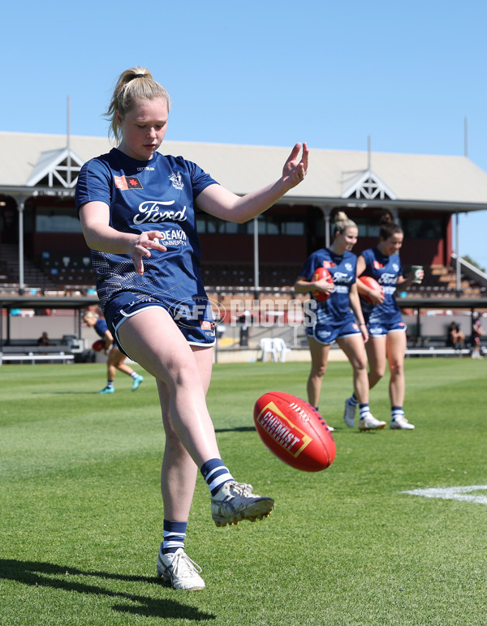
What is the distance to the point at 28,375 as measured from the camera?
25609mm

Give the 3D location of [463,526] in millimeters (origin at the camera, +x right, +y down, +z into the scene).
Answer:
(1324, 1289, 5117)

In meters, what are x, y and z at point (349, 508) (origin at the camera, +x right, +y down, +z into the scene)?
(0.71, 1.32, 5.72)

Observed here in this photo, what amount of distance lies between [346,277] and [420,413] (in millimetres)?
3466

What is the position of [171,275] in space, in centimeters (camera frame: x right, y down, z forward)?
(-34, -18, 402)

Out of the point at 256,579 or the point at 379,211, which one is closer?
the point at 256,579

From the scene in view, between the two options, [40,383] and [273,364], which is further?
[273,364]

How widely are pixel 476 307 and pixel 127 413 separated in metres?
36.9

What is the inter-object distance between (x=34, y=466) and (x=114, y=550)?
3.43 m

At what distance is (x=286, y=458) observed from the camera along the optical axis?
419 centimetres

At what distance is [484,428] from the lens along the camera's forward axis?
34.9 ft

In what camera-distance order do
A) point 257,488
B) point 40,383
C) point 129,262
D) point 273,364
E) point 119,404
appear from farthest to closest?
point 273,364 → point 40,383 → point 119,404 → point 257,488 → point 129,262

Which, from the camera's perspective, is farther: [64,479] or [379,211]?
[379,211]

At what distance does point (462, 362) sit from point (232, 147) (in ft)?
85.6

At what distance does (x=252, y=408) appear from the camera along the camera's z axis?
13.7 m

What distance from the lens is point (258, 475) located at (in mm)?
7203

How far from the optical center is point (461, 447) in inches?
350

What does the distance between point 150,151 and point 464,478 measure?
13.9 feet

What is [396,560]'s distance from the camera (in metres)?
4.34

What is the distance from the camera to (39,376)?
25.0 meters

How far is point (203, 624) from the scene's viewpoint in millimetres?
3324

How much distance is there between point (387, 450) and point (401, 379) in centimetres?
201

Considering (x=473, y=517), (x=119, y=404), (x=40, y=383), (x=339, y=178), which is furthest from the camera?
(x=339, y=178)
